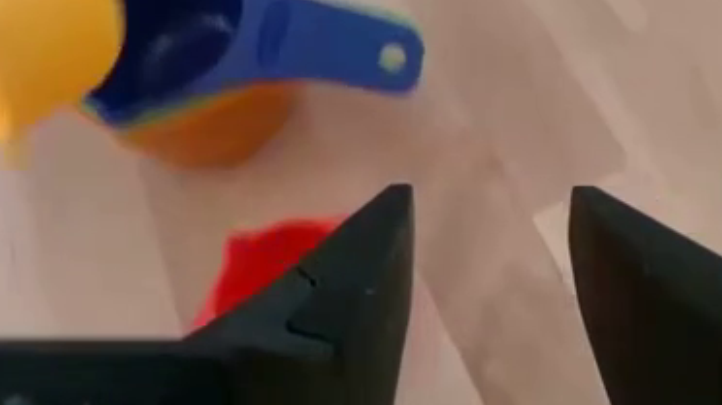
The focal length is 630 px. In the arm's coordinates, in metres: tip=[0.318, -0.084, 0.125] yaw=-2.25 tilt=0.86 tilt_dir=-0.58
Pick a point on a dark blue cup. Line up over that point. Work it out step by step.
Dark blue cup: pixel (189, 30)
Spot straight below the gripper: (512, 343)
Gap right in the picture ≈ -0.128 m
Gap up in the picture ≈ 0.122 m
Picture right, in the arm's axes = (cos(yaw), sin(yaw)) = (cos(-2.25), sin(-2.25)) = (-0.628, -0.778)
Picture up, in the arm's axes = (-sin(yaw), cos(yaw)) = (0.778, -0.628)
Move = gap right * picture right + gap up * picture up = -0.128 * (-0.628, -0.778) + 0.122 * (0.778, -0.628) = (0.175, 0.023) m
Target = tip + move = (0.318, -0.084) + (0.175, 0.023) = (0.493, -0.061) m
Distance to move = sqrt(0.175^2 + 0.023^2) = 0.177 m
Lined up already (within 0.02 m)? 0.177 >= 0.02, so no
